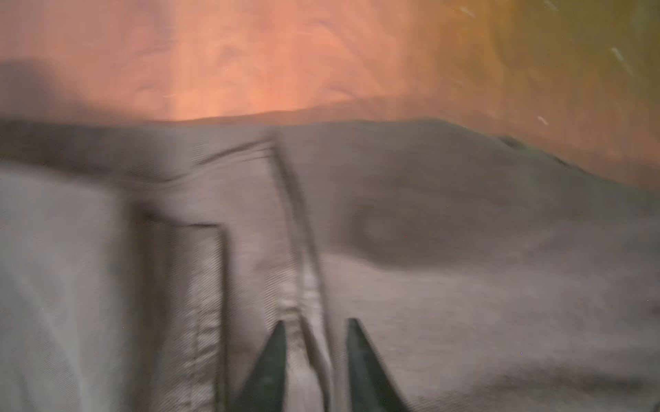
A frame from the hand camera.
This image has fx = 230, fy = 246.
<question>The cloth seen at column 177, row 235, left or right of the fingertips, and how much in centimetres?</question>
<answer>left 9.3</answer>
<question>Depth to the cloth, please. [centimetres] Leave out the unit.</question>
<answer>15.5</answer>
